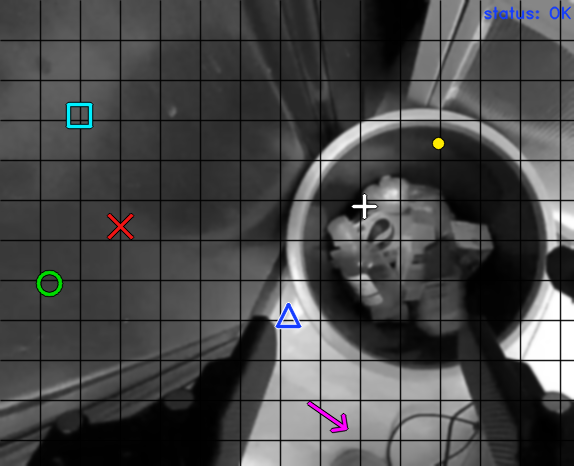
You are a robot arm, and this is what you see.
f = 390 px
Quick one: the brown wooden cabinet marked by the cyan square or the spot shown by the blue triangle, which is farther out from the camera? The spot shown by the blue triangle lies farther out.
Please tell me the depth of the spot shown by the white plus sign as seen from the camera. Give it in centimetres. 44.8 cm, roughly.
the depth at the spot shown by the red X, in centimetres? It's roughly 14.9 cm from the lens.
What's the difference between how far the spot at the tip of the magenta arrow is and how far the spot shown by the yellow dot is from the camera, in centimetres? 16.6 cm behind.
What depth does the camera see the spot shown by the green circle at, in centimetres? 11.9 cm or so.
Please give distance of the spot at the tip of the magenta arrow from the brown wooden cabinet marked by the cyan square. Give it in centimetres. roughly 54.0 cm
